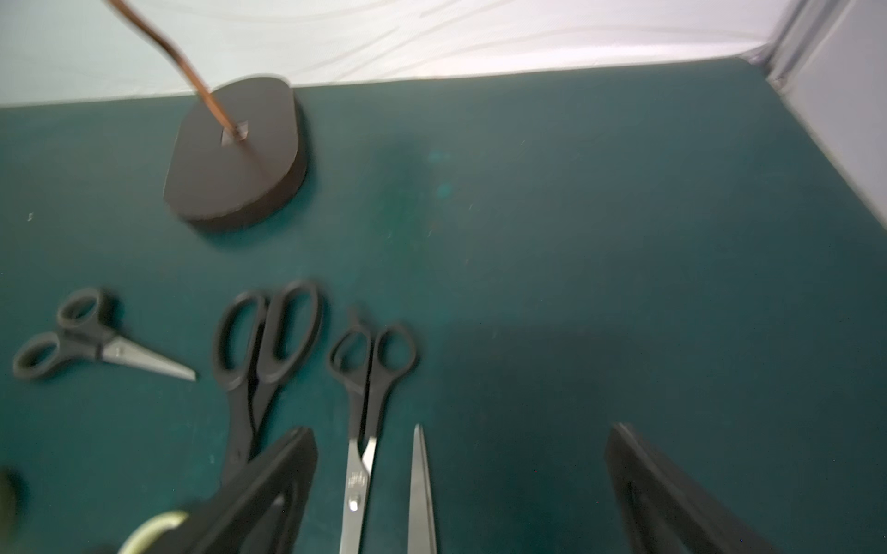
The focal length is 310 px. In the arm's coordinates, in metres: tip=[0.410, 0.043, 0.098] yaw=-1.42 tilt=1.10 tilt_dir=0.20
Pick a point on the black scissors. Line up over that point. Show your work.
Black scissors: at (367, 382)
Going straight down, the gripper lands at: (461, 479)
Error right in the picture ≈ -0.054 m
Error up in the picture ≈ 0.046 m
Picture right, in the arm's axes = (cos(yaw), sin(yaw)) = (cos(-1.42), sin(-1.42)) = (0.150, -0.989)
Picture up, in the arm's axes = (-sin(yaw), cos(yaw)) = (0.989, 0.150)
Move = error right * picture right + error up * picture up = -0.054 * (0.150, -0.989) + 0.046 * (0.989, 0.150) = (0.037, 0.060) m
New position = tip + move = (0.410, 0.043) + (0.037, 0.060) = (0.447, 0.103) m
Length of the move = sqrt(0.037^2 + 0.060^2) = 0.070 m
Already lined up (within 0.02 m)? 0.070 >= 0.02, so no
